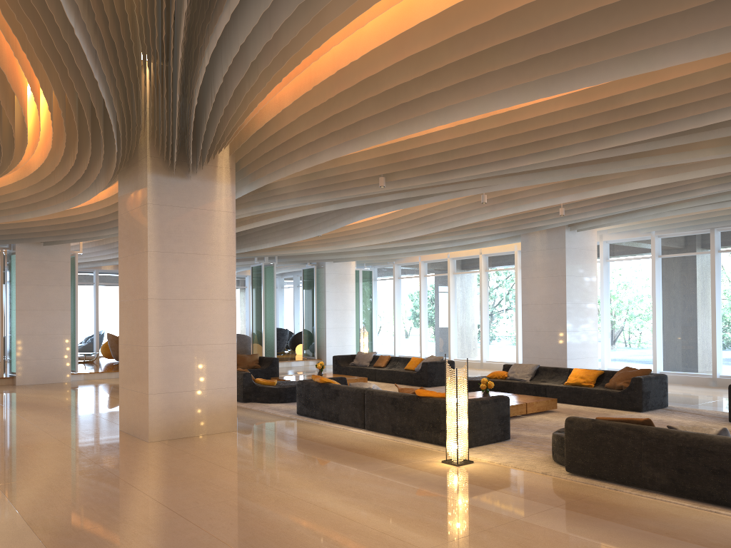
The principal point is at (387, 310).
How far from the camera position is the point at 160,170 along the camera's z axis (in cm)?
840

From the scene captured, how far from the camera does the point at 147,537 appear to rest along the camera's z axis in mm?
4650

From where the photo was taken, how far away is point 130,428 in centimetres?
883

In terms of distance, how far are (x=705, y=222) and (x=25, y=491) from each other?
13.4 meters

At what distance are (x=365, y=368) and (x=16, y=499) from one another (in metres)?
10.7

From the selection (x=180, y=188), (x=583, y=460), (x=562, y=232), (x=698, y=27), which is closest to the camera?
(x=698, y=27)

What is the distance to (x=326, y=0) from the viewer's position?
14.2 feet

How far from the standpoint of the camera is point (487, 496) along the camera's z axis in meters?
5.62

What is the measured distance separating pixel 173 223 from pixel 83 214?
6268 millimetres

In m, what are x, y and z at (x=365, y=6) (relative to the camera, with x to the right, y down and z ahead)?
(-0.16, -2.29, 4.78)

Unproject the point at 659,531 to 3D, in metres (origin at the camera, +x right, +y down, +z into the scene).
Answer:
(2.01, 1.63, 4.67)

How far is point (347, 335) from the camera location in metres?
22.1

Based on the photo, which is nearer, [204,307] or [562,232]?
[204,307]

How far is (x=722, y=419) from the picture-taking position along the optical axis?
9.52 meters

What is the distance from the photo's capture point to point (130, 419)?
8.81 meters

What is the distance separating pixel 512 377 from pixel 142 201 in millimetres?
7696

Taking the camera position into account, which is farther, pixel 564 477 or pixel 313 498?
pixel 564 477

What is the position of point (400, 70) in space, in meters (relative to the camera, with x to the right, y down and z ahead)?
(0.12, -2.20, 5.82)

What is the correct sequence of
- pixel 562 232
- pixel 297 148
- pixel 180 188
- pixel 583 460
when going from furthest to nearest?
pixel 562 232, pixel 180 188, pixel 297 148, pixel 583 460

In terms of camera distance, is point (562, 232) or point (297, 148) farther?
point (562, 232)

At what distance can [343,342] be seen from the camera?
72.0ft

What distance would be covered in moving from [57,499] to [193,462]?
164 cm

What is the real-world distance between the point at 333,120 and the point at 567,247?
28.1 ft
